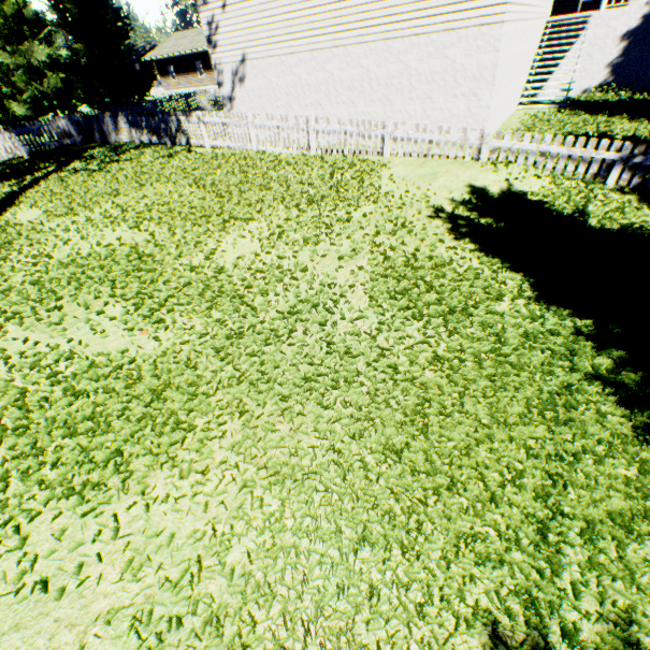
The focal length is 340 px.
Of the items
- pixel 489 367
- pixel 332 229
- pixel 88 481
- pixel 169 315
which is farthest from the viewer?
pixel 332 229

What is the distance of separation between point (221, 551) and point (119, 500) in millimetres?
1014

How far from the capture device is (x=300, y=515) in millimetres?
2733

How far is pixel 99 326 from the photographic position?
4.68 meters

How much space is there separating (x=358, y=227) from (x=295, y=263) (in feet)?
5.71

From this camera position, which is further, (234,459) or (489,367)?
(489,367)

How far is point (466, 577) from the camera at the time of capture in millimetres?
2440

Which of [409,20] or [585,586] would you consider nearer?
[585,586]

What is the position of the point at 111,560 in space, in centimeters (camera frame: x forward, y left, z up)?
(255, 158, -174)

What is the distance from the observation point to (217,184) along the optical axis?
9.29m

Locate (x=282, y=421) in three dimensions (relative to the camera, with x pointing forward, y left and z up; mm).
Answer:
(3372, 421, -948)

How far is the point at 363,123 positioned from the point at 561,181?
5.29 m

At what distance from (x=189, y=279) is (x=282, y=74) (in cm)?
1043

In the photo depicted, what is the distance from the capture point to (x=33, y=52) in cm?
2162

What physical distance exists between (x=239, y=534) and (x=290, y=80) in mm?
13724

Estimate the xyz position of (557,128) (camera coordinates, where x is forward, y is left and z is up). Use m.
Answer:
(10.20, -6.89, 5.84)

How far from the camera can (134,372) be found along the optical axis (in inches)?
156

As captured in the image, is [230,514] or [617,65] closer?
[230,514]

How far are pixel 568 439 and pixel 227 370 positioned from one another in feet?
11.3

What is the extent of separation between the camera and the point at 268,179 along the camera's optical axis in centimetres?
905

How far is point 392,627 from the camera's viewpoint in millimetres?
2228

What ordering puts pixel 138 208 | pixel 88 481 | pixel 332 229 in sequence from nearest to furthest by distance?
pixel 88 481, pixel 332 229, pixel 138 208

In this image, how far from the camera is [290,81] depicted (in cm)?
1193
